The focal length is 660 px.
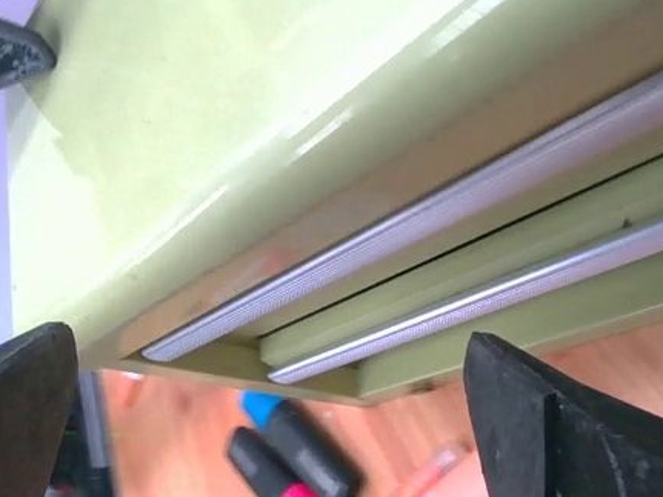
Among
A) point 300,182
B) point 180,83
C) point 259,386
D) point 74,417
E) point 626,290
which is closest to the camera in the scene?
point 300,182

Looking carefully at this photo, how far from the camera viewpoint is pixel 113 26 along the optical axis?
197 millimetres

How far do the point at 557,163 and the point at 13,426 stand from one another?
0.12 meters

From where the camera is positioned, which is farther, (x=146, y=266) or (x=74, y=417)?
(x=74, y=417)

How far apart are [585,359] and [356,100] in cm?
18.7

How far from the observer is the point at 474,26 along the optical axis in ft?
0.35

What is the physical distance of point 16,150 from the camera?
0.25m

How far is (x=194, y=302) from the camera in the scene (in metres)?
0.19

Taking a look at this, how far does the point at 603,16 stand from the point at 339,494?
0.919 feet

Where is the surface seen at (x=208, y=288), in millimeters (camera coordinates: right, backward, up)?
(-34, -182, -11)

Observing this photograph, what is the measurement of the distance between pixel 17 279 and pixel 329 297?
0.375 feet

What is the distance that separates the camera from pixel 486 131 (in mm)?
128

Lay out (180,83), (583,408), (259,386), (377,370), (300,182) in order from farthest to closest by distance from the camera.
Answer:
(377,370)
(259,386)
(180,83)
(300,182)
(583,408)

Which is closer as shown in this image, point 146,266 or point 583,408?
point 583,408

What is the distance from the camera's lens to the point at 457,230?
195 mm

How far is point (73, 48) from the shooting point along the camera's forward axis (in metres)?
0.22

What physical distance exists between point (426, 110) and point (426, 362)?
0.20 metres

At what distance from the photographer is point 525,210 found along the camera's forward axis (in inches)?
7.61

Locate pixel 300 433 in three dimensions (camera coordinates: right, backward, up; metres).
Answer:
(-0.017, -0.360, -0.101)

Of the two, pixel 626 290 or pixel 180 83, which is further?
pixel 626 290

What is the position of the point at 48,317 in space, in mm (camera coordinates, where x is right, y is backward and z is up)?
(-93, -210, -23)

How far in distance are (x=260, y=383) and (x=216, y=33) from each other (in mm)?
176

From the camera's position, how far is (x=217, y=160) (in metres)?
0.15
